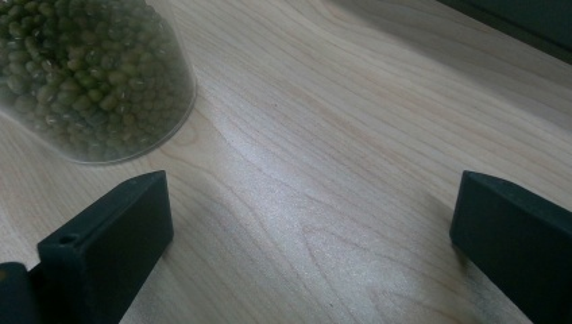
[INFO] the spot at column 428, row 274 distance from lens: 0.076 meters
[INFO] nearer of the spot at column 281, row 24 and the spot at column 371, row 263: the spot at column 371, row 263
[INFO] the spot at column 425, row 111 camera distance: 0.102 meters
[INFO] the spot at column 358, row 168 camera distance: 0.091 meters
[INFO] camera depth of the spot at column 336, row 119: 0.100 meters
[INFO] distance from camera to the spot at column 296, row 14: 0.127 meters
